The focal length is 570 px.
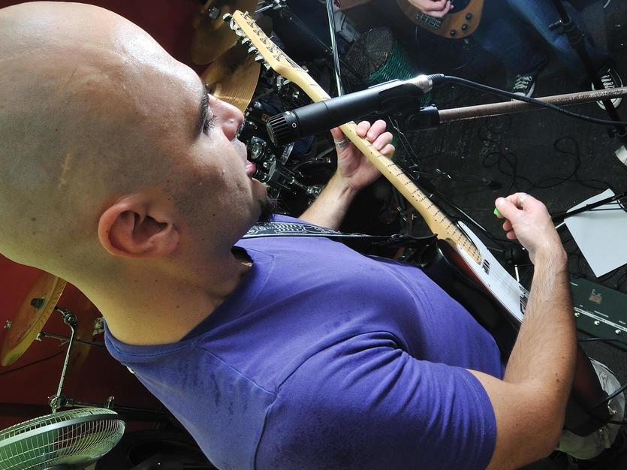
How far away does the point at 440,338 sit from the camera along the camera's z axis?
1.30m

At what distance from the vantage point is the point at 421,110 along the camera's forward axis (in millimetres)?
1346

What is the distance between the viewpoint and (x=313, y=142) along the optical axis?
3069 mm

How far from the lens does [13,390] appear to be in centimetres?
284

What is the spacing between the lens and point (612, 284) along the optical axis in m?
2.45

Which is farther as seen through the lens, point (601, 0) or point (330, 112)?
point (601, 0)

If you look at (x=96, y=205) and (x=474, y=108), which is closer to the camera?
(x=96, y=205)

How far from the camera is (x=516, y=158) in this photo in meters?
2.97

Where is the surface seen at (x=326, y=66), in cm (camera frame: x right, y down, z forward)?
(8, -99, 330)

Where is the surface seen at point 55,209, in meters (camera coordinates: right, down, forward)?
(-0.41, -0.04, 0.96)

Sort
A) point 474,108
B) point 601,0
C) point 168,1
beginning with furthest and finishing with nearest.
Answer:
point 168,1
point 601,0
point 474,108

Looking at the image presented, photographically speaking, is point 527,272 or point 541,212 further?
point 527,272

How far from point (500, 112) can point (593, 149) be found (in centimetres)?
153

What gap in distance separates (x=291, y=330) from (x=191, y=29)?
3.29m

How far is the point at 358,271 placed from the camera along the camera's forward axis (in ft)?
4.03

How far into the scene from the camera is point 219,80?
10.3 ft

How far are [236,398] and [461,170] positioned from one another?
2.47 meters

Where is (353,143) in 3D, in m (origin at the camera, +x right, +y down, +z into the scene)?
(0.14, -0.32, 1.96)

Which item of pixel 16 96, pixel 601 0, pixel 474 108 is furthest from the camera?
pixel 601 0

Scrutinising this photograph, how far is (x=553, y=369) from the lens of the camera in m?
1.17

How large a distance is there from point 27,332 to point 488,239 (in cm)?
211

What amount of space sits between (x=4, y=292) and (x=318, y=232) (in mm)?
2009

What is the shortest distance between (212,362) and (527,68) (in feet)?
8.68
